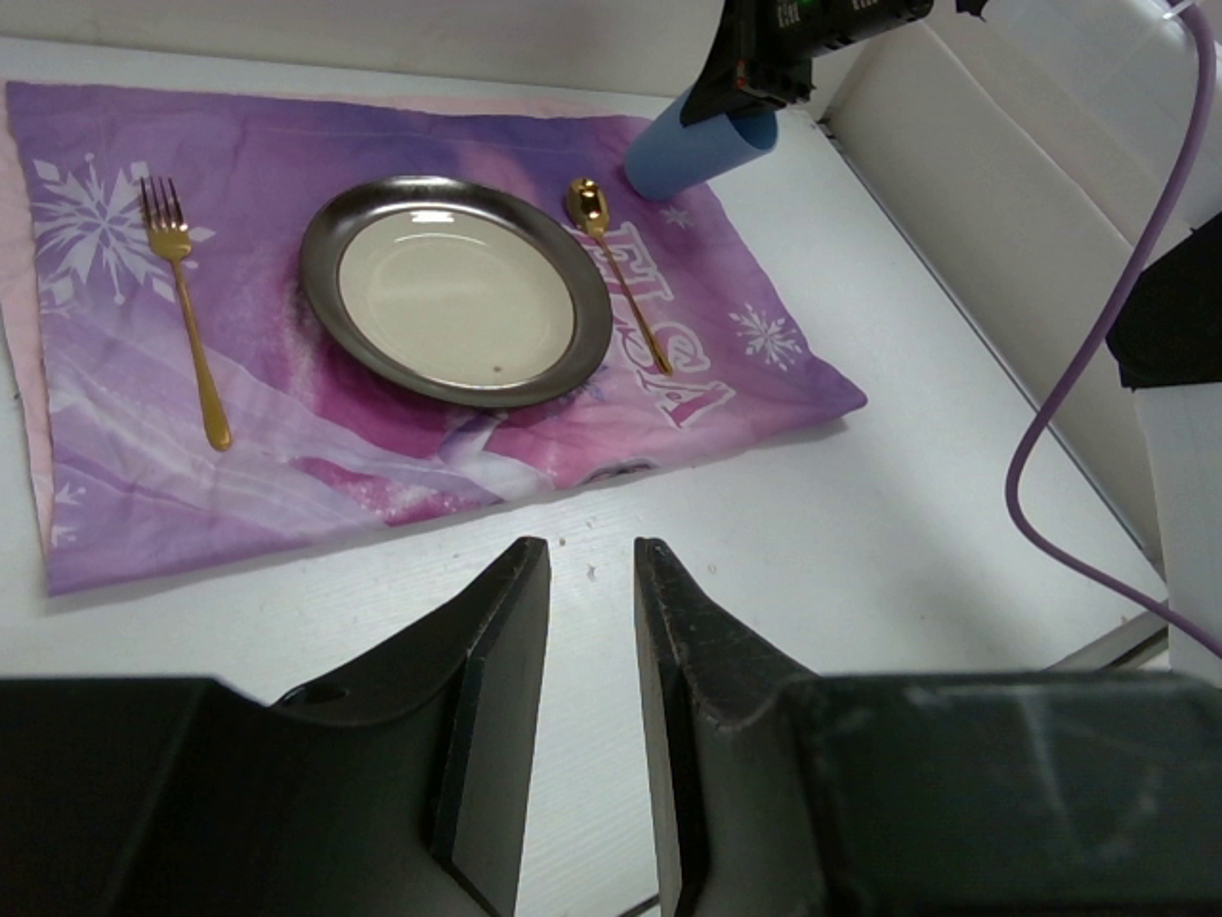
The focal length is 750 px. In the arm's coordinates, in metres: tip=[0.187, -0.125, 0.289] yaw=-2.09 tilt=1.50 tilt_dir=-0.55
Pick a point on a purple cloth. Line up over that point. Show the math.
Purple cloth: pixel (340, 453)
Spot straight below the gripper: (406, 809)
Offset right in the picture ~ -0.069 m
Offset up in the picture ~ 0.191 m
Picture right, in the arm's axes = (cos(yaw), sin(yaw)) = (cos(-2.09), sin(-2.09)) = (-0.496, -0.868)
Picture up, in the arm's axes = (-sin(yaw), cos(yaw)) = (0.868, -0.496)
Move = offset right * picture right + offset up * picture up = -0.069 * (-0.496, -0.868) + 0.191 * (0.868, -0.496) = (0.200, -0.035) m
New position = tip + move = (0.187, -0.125) + (0.200, -0.035) = (0.387, -0.160) m
Distance to move = sqrt(0.200**2 + (-0.035)**2) = 0.203 m
Lined up already (within 0.02 m)? 0.203 >= 0.02, so no
